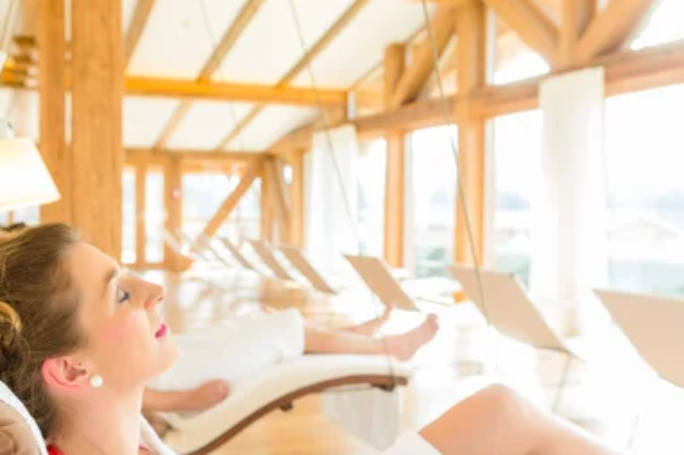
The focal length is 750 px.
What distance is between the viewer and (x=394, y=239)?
8.70 metres

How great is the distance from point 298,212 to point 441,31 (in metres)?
4.50

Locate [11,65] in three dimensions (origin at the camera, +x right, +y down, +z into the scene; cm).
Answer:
(-378, -185, 839)

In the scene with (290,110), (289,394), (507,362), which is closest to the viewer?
(289,394)

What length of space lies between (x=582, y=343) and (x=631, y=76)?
1.87 meters

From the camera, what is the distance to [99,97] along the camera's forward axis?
3.58 metres

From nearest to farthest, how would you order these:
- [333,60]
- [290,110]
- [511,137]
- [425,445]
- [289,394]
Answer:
1. [425,445]
2. [289,394]
3. [511,137]
4. [333,60]
5. [290,110]

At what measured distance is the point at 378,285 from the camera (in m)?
4.69

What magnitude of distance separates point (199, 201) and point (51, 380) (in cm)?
1175

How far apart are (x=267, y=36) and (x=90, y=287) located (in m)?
7.40

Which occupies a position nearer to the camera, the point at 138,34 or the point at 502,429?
the point at 502,429

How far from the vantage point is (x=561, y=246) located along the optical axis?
5.65 m

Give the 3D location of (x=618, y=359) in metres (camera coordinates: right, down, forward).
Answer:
(1.56, 0.75, 4.34)

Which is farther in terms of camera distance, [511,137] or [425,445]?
[511,137]

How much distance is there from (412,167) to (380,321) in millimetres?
5578

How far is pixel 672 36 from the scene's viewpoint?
16.9 ft

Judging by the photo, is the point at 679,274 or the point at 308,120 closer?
the point at 679,274

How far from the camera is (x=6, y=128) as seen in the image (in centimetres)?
227

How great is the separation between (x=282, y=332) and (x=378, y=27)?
19.7 ft

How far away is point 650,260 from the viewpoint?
552cm

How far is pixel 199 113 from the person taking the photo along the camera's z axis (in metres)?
10.8

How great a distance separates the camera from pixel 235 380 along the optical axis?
2488 mm

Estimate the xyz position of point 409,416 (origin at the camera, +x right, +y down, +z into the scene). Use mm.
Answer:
(249, 707, 2816)
